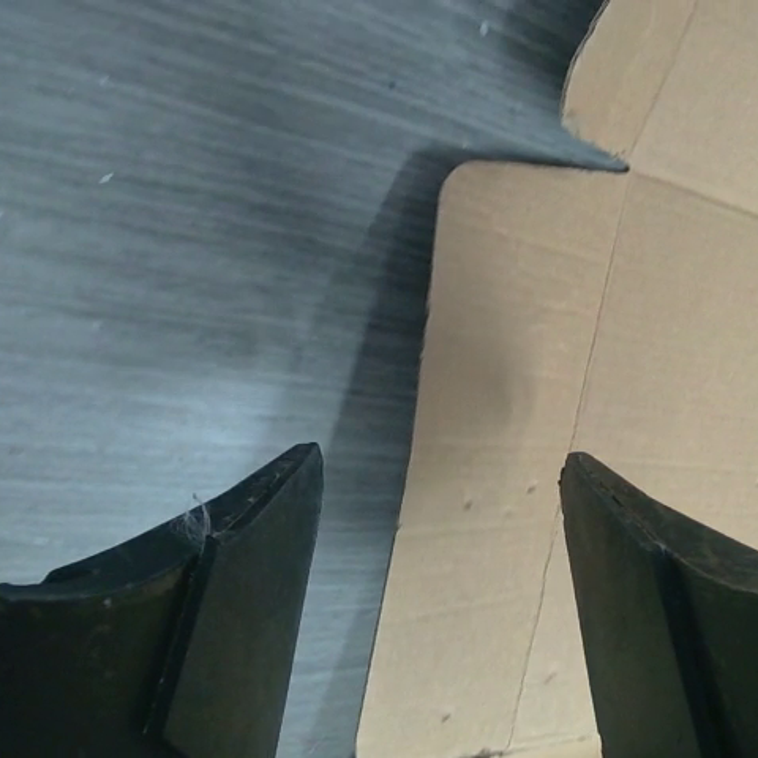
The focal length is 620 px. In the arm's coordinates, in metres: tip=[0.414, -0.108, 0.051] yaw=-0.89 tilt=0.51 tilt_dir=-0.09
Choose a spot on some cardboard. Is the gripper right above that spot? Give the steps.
Cardboard: at (716, 319)
Where the gripper would land: (389, 378)
Gap right in the image ≈ 0.111 m
Gap up in the image ≈ 0.005 m
Image right, in the arm's axes = (cos(yaw), sin(yaw)) = (cos(-0.89), sin(-0.89)) = (0.629, -0.777)
Image up, in the arm's axes = (-sin(yaw), cos(yaw)) = (0.777, 0.629)
Move = gap right · image right + gap up · image up = 0.111 · (0.629, -0.777) + 0.005 · (0.777, 0.629) = (0.074, -0.083) m
Target = tip + move = (0.414, -0.108) + (0.074, -0.083) = (0.488, -0.191) m
Distance to move = √(0.074² + (-0.083)²) = 0.111 m
Lined up (within 0.02 m)? 0.111 ≥ 0.02, so no
